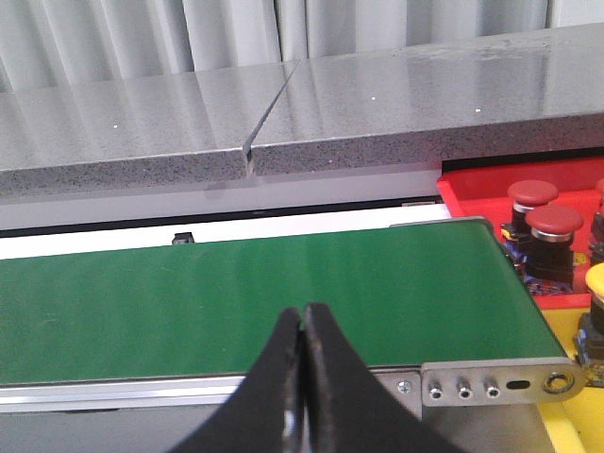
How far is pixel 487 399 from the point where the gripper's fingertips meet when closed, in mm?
163

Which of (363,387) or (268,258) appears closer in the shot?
(363,387)

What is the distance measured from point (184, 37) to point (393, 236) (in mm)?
929

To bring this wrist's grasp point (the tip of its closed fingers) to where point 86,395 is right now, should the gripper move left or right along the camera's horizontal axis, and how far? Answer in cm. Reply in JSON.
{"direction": "left", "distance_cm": 12.5}

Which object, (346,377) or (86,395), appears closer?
(346,377)

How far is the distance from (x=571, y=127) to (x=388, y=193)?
199 mm

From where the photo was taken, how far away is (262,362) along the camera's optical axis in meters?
0.086

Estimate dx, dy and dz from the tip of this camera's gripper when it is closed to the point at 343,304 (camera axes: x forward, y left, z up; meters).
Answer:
(0.177, -0.023, -0.024)

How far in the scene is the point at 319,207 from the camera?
56.8cm

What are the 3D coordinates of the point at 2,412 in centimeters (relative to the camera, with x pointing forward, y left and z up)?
(27.5, 18.0, -11.6)

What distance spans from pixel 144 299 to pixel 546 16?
1.049 m

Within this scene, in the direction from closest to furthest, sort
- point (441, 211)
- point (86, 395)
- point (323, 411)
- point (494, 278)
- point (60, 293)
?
point (323, 411) < point (86, 395) < point (494, 278) < point (60, 293) < point (441, 211)

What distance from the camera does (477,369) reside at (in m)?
0.236

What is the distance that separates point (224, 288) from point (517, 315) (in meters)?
0.189

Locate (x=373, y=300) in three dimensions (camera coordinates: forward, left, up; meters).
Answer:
(0.294, -0.043, -0.053)

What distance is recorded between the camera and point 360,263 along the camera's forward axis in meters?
0.332

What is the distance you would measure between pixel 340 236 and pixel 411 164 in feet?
0.646

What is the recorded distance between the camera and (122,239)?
57.3 cm

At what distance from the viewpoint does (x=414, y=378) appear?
242mm

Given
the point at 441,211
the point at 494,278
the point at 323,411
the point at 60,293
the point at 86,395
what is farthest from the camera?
the point at 441,211

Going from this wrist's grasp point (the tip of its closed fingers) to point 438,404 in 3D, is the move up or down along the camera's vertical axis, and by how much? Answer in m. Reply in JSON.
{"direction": "down", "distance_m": 0.066}

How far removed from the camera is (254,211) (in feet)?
1.906

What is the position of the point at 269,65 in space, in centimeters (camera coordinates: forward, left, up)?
(103.9, 8.0, 33.8)

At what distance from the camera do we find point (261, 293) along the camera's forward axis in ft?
1.037

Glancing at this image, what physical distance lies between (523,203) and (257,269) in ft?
0.718

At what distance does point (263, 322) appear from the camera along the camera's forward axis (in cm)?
29.0

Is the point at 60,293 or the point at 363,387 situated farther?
the point at 60,293
